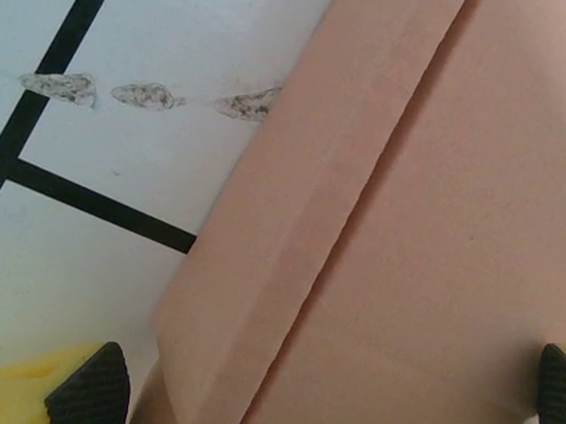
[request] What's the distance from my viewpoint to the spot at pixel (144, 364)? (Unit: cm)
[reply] 10.9 cm
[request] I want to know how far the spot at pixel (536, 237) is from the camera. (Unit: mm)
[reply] 85 mm
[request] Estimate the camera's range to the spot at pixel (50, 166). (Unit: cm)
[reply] 9.6 cm
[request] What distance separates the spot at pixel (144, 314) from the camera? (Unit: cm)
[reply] 10.7 cm
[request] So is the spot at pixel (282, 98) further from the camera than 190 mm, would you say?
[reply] No
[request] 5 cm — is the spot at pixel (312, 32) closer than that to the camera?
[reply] No
